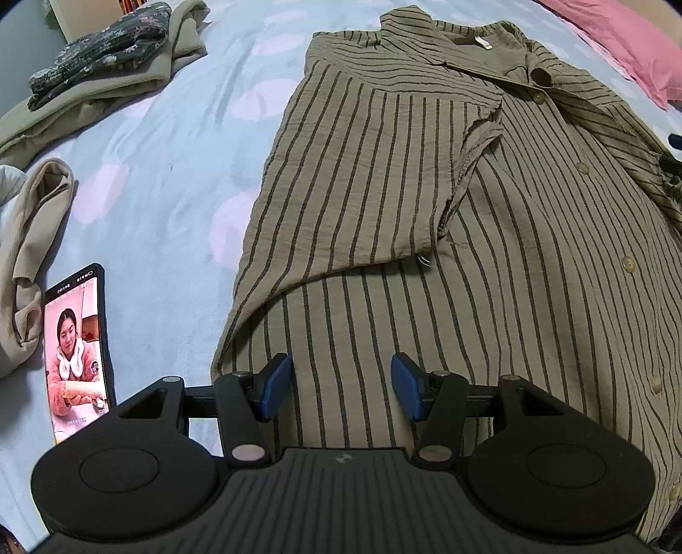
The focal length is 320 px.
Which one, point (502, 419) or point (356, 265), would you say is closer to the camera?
point (502, 419)

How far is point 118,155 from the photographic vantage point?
0.877 ft

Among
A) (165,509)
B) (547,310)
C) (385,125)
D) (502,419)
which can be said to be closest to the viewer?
(165,509)

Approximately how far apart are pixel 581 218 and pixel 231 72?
0.422 m

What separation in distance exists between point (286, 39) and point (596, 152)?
431mm

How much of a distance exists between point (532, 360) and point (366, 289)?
0.372ft

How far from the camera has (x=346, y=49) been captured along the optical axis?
0.955ft

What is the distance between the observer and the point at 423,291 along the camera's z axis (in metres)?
0.183

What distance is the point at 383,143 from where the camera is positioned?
22.9 centimetres

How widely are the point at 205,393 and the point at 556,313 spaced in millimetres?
193

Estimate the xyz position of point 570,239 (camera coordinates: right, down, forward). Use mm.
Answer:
(176, -30, 198)

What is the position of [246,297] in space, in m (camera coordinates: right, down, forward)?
(-0.056, 0.011, 0.178)

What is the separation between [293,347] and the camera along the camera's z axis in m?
0.173

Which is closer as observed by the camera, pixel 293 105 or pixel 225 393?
pixel 225 393

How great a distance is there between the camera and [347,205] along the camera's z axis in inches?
8.04

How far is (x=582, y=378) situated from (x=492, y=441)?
0.486 ft

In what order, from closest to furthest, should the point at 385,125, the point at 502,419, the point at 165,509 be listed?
the point at 165,509 < the point at 502,419 < the point at 385,125

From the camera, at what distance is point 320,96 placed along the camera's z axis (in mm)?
248

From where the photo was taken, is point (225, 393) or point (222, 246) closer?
point (225, 393)

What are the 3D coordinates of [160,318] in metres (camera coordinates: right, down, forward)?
(-0.126, 0.027, 0.190)

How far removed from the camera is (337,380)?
0.543ft

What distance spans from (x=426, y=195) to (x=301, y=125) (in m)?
0.117

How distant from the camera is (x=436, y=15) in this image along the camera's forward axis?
383 millimetres
